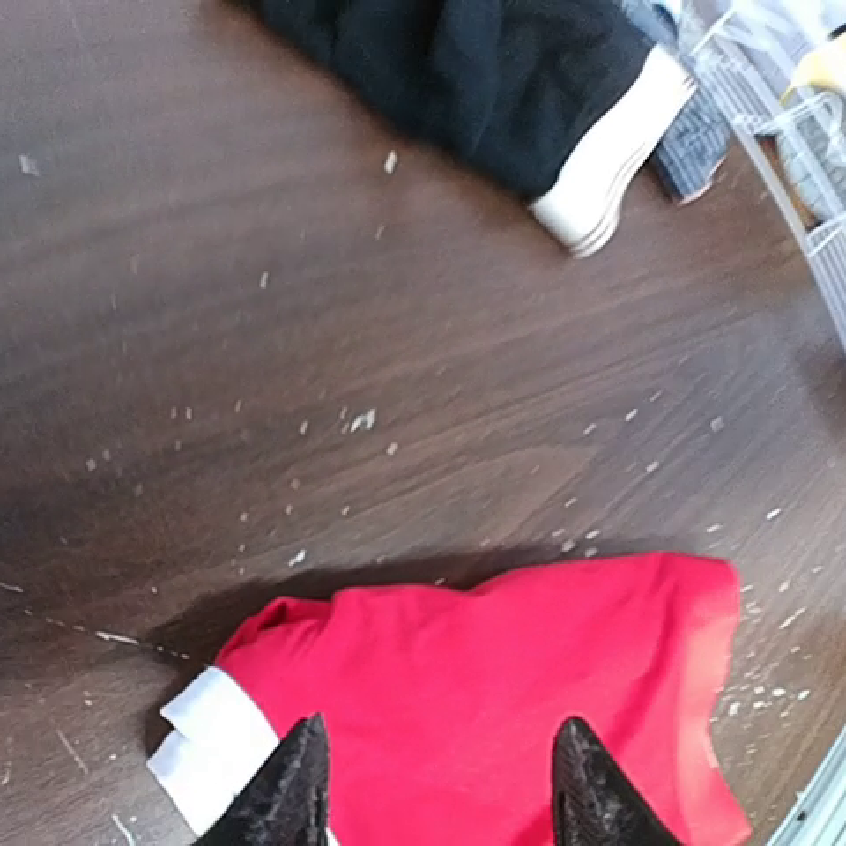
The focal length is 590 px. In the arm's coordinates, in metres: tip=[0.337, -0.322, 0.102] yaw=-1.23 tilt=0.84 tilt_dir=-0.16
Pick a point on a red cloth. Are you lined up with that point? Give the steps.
Red cloth: pixel (445, 691)
Going straight down, the gripper lands at: (325, 688)
Offset right in the picture ≈ 0.039 m
Offset up in the picture ≈ -0.003 m
Picture right, in the arm's axes = (cos(yaw), sin(yaw)) = (cos(-1.23), sin(-1.23)) = (0.334, -0.942)
Picture up, in the arm's axes = (-sin(yaw), cos(yaw)) = (0.942, 0.334)
Move = offset right × picture right + offset up × picture up = 0.039 × (0.334, -0.942) + (-0.003) × (0.942, 0.334) = (0.010, -0.038) m
Target = tip + move = (0.337, -0.322) + (0.010, -0.038) = (0.347, -0.360) m
Distance to move = √(0.010² + (-0.038)²) = 0.039 m
Lined up (within 0.02 m)? 0.039 ≥ 0.02, so no
